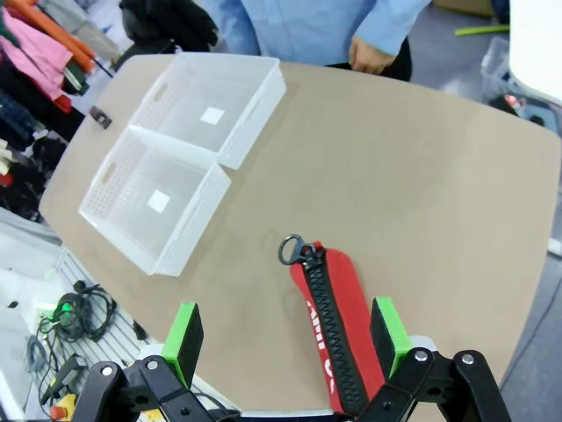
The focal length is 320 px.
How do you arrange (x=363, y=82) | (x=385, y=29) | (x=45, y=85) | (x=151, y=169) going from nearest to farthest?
1. (x=385, y=29)
2. (x=363, y=82)
3. (x=151, y=169)
4. (x=45, y=85)

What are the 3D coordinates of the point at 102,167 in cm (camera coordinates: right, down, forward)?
(-38.2, -10.6, 60.5)

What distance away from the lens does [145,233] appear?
0.59m

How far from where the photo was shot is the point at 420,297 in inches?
15.13

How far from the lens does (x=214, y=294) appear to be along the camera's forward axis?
49.2 centimetres

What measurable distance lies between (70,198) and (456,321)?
0.92 meters

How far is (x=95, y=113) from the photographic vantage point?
30.58 inches

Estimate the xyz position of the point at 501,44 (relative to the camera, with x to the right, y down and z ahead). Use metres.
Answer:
(1.217, -0.951, 1.269)

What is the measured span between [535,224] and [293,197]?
0.37 meters

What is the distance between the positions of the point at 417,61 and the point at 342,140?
150.5 cm

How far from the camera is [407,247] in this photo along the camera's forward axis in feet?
1.36

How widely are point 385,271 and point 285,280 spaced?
144 mm

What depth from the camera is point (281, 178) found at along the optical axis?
522 mm

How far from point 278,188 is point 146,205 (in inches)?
11.43

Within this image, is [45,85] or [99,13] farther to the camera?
[99,13]

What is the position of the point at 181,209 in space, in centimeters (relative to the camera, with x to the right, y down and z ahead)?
(-18.5, -1.4, 57.4)

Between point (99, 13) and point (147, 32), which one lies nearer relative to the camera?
point (147, 32)

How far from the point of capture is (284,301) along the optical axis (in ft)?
1.47

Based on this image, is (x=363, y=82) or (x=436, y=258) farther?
(x=363, y=82)

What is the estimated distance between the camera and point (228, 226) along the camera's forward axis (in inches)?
20.73

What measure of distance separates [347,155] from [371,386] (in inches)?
13.37

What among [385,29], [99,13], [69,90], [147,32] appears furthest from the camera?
[99,13]

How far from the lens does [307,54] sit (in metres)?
0.63
